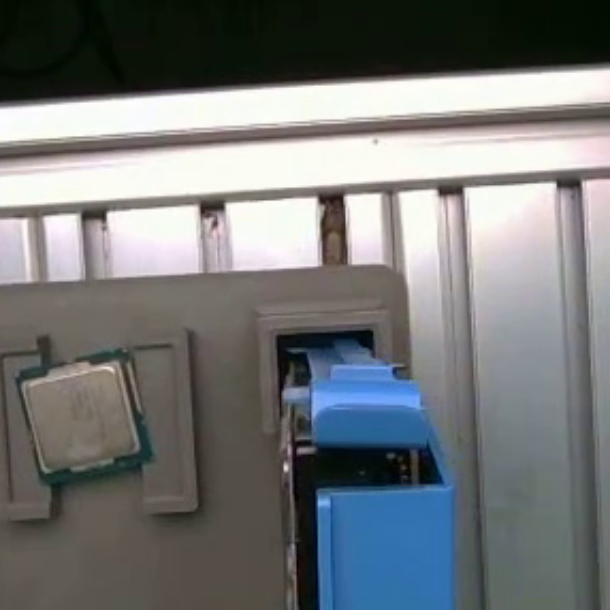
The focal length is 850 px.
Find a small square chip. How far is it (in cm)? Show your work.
Pixel: (84, 410)
Edges: (72, 361), (97, 473)
Size in pixels = √((97 - 72)² + (473 - 361)²) = 115 px
Real size ≈ 3.6 cm
Depth = focal length · real size / size in pixels = 850 · 3.6 / 115 = 26.6 cm
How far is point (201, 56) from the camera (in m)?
1.105
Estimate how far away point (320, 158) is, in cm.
28.2
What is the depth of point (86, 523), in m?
0.278
